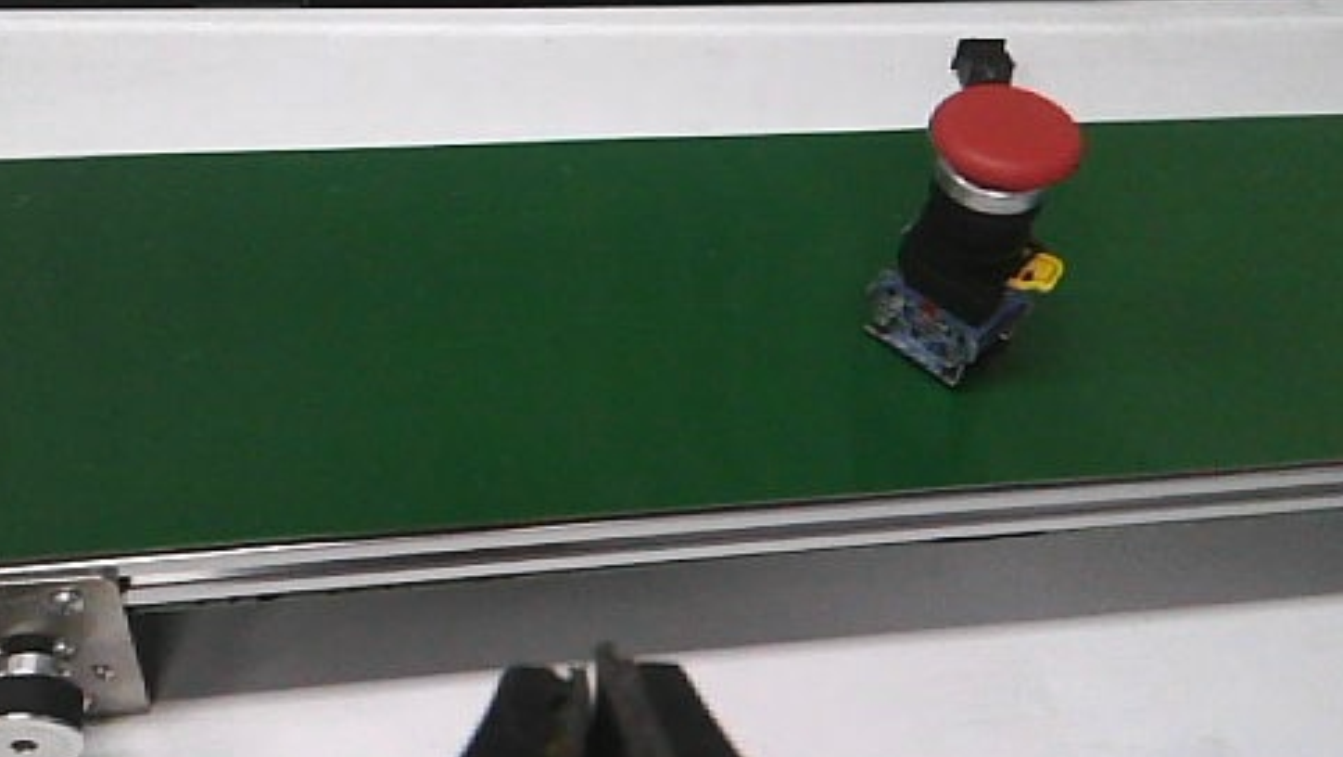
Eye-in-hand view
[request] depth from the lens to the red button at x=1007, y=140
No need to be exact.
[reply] about 33 cm
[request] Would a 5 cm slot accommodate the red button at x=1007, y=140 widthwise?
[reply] yes
